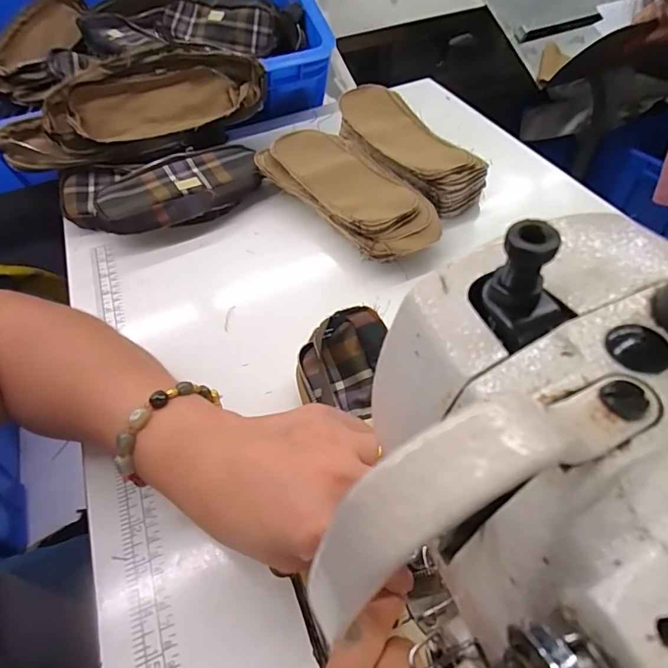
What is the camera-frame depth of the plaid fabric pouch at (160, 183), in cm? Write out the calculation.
Opposite edges: (61, 210), (262, 176)
Physical size parallel to the image plane ≈ 22.1 cm
Size in pixels = √((262 − 61)² + (210 − 176)²) = 204 px
Focal length ≈ 440 px
Depth = focal length × physical size / size in pixels = 440 × 22.1 / 204 = 47.7 cm
